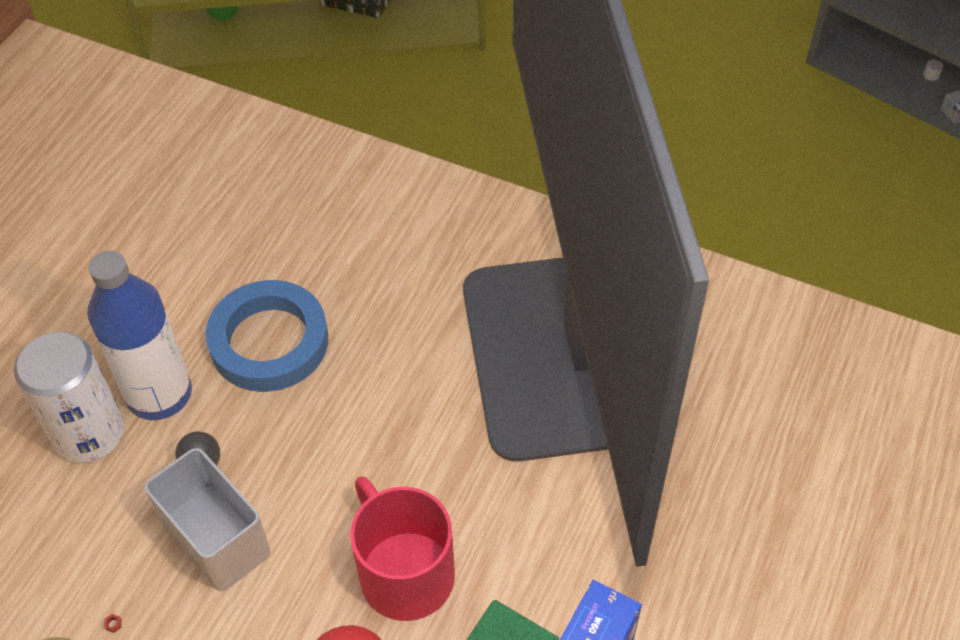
Tell me which of the bottle seen at (x=137, y=339) and the monitor seen at (x=607, y=265) sits nearer to the lens.
The monitor is nearer.
How far from the camera would you say the can seen at (x=69, y=396) is in millimetres?
1077 millimeters from the camera.
What is the direct line distance between the bottle seen at (x=137, y=339) and the can seen at (x=69, y=396) in millimetres?
Around 73 millimeters.
At what distance from the camera does the spot at (x=32, y=247) appear in millimetres?
1312 millimeters from the camera.
If I'm looking through this camera, how far away is the spot at (x=151, y=337) in millimetres?
1098 millimeters from the camera.
At what distance from the camera does the spot at (x=287, y=307) appear in millimetres?
I'd say 1253 millimeters.
What is the depth value of the spot at (x=558, y=293) in millimetres?
The depth is 1257 millimeters.
